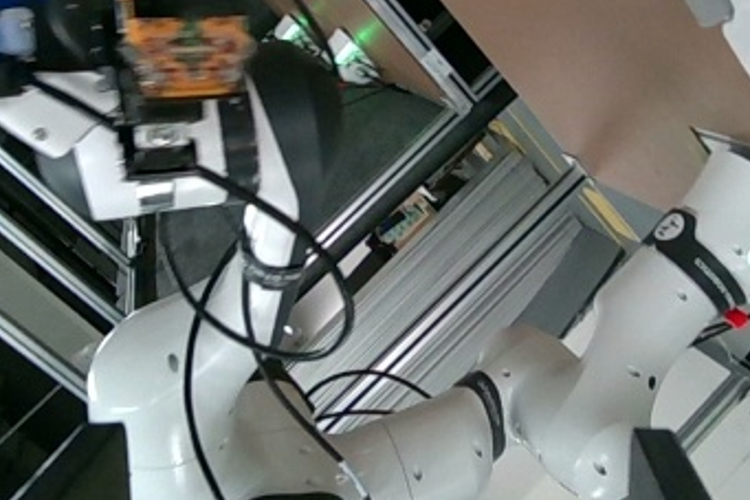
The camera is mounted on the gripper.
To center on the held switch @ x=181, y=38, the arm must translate left.
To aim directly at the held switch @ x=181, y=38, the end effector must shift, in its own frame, up.
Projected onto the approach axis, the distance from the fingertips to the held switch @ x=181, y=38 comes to 17 cm.
